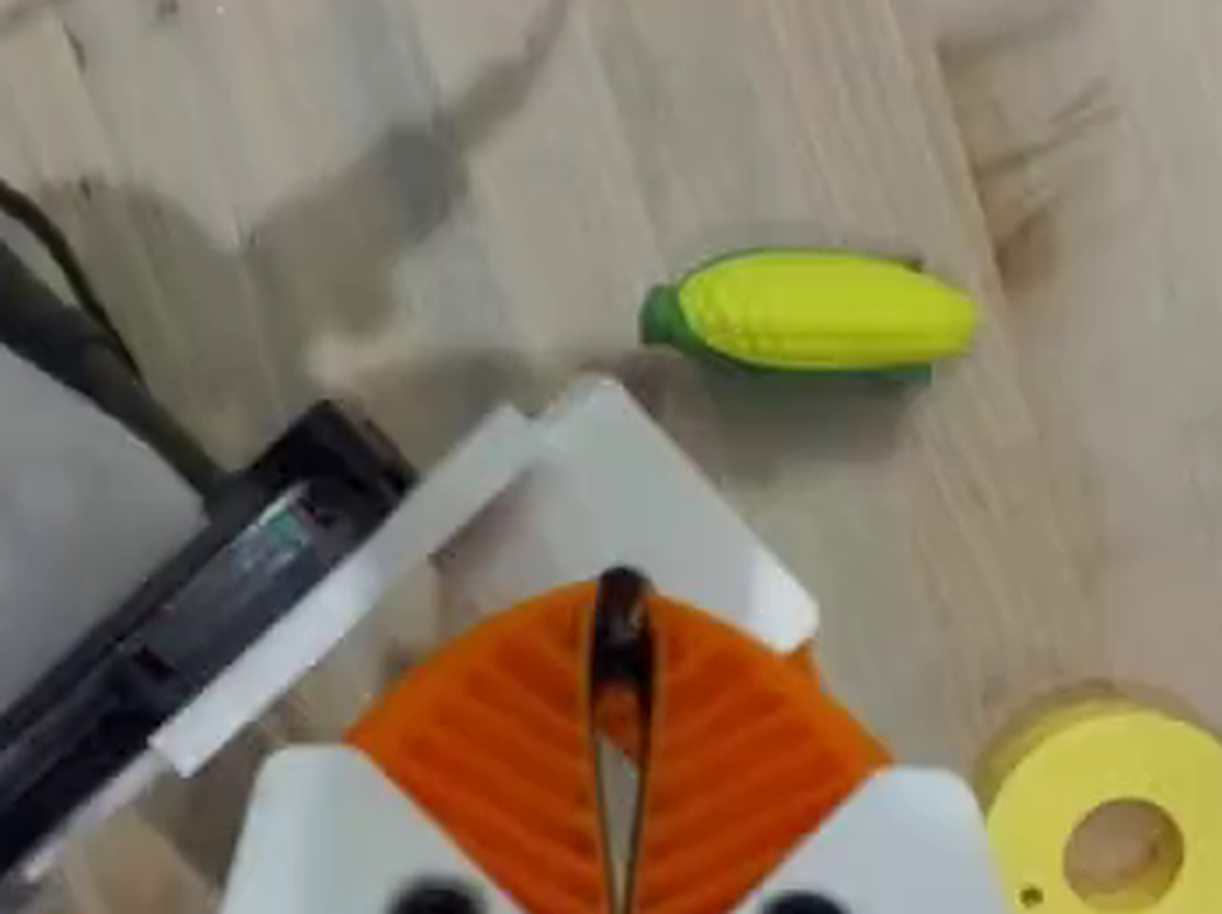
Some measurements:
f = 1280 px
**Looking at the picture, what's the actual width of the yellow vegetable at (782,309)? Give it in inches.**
1.2 in

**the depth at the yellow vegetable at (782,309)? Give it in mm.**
337 mm

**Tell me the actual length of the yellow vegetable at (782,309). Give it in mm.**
89 mm

